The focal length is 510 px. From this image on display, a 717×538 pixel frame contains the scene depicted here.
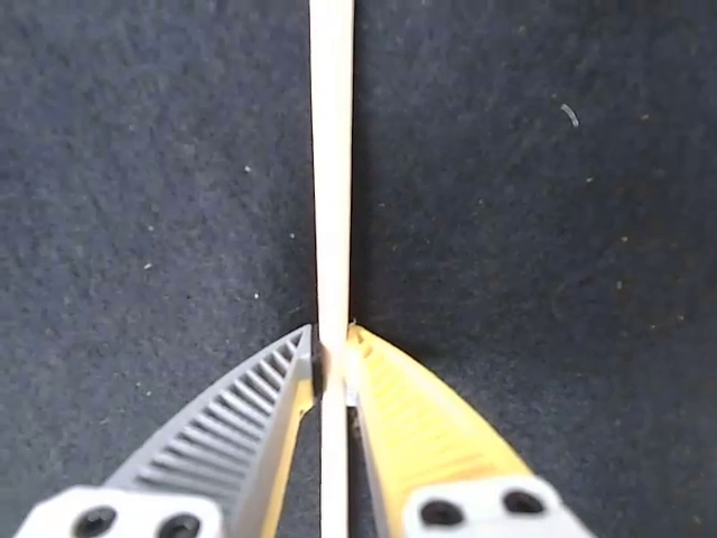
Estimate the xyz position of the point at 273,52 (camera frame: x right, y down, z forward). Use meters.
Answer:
(-0.014, -0.040, 0.097)

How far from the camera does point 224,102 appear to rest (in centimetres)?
10.0

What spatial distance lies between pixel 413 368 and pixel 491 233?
1.27 inches

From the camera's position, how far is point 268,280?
112 millimetres

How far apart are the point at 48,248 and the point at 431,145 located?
86 millimetres

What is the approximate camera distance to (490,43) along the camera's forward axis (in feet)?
0.308

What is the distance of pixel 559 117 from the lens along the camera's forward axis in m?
0.097

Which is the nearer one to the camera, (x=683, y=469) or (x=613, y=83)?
(x=613, y=83)

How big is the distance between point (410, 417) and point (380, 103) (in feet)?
0.196

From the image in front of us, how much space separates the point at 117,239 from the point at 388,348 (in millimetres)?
64

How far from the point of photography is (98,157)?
0.105 meters

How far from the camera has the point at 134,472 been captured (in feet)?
0.263

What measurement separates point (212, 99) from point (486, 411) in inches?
3.63

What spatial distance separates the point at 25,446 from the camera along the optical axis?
132mm

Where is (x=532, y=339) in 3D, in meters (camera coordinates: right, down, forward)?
(0.041, 0.017, 0.114)

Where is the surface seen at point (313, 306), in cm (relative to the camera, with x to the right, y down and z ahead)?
(-0.7, 1.0, 11.3)

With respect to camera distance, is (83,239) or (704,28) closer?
(704,28)

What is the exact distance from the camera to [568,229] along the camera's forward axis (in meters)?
0.105

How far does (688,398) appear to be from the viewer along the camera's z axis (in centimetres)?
11.6

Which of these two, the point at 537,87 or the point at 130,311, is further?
the point at 130,311

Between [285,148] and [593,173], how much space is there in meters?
0.061
